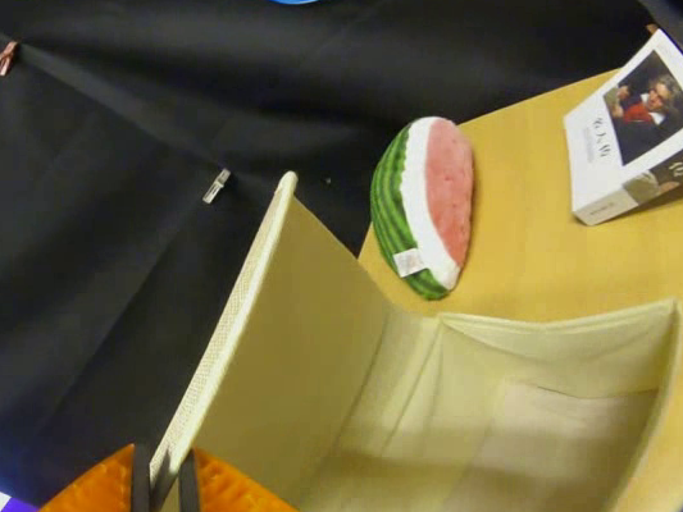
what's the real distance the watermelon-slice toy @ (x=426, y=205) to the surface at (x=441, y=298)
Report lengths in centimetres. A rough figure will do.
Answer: ~15 centimetres
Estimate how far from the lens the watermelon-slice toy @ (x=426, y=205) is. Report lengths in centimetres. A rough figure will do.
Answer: ~53 centimetres
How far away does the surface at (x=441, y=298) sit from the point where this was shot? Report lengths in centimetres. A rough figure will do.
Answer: ~58 centimetres
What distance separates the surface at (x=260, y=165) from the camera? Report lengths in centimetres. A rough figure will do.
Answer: ~94 centimetres
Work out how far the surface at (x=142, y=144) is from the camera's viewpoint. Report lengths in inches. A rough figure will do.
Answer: ~33 inches
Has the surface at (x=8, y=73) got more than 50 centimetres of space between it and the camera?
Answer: Yes
